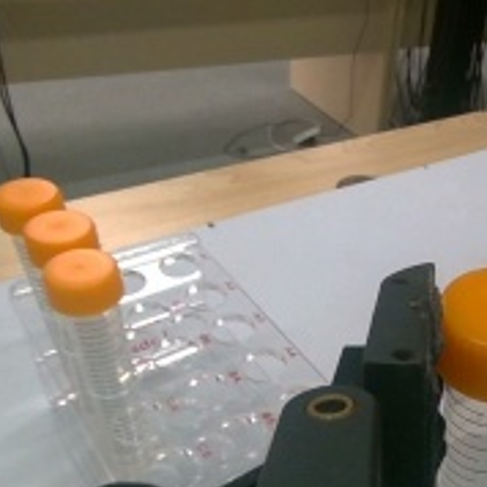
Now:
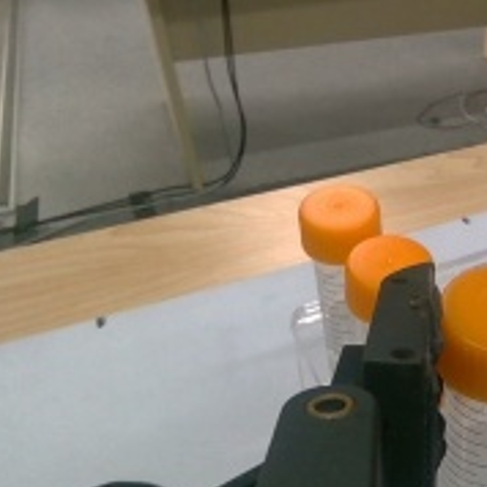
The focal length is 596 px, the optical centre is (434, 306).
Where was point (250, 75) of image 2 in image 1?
[33, 105]
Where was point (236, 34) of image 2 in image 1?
[8, 61]
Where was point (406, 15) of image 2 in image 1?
[200, 47]
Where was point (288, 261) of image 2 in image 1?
hidden
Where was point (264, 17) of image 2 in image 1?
[40, 46]
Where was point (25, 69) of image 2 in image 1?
out of view
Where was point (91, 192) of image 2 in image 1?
out of view
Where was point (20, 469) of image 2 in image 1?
out of view
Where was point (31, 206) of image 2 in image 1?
out of view
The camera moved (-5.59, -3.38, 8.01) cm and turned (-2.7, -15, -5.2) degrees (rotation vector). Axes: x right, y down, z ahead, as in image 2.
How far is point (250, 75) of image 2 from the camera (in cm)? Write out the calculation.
In image 1: (33, 105)
Lens distortion: small
Corrected for the turn = (33, 105) rotated by (2.7, 15, 5.2) degrees = (243, 74)
Disparity in x = 243 - 250 = -7 px, too small to triangulate
Estimated depth ≈ 202.4 cm
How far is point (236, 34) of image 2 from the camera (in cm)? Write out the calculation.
In image 1: (8, 61)
Lens distortion: too large to triangulate
Estimated depth ≈ 130.3 cm
